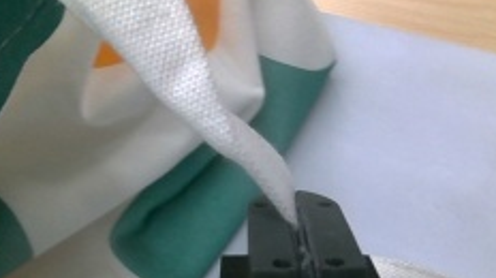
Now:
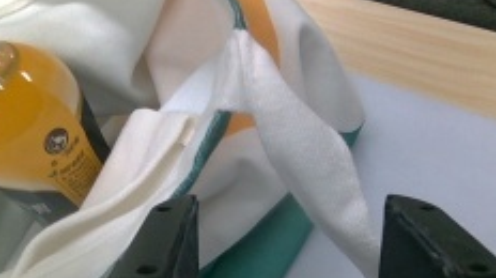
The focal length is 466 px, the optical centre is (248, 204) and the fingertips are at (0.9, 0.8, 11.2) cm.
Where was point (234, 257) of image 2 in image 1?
[167, 213]
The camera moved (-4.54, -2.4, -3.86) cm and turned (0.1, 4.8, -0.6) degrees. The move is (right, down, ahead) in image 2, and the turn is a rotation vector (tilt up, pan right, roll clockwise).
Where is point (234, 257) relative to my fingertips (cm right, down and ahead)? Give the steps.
Same point in image 1: (167, 213)
Lens distortion: small
Corrected for the turn = (167, 213) rotated by (-0.1, -4.8, 0.6) degrees = (126, 213)
Parallax in x = 126 − 234 = -108 px
Pixels from centre = 126 − 248 = -122 px
Depth = (focal length × move right − pixels from centre × move ahead) ÷ parallax = (466 × (-4.54) − (-122) × (-3.86)) ÷ (-108) = (-2115.64 − 470.92) ÷ (-108) = -2586.56 ÷ (-108) = 23.9 cm
Right of the camera = (x − centre x) × depth ÷ focal length = (234 − 248) × 23.9 ÷ 466 = -0.7 cm
Down from the camera = (y − centre y) × depth ÷ focal length = (257 − 204) × 23.9 ÷ 466 = 2.7 cm
Offset = (right, down, depth) − fingertips = (-0.7, 2.7, 23.9) − (0.9, 0.8, 11.2) = (-1.6, 1.9, 12.7) cm
Between the fingers? no
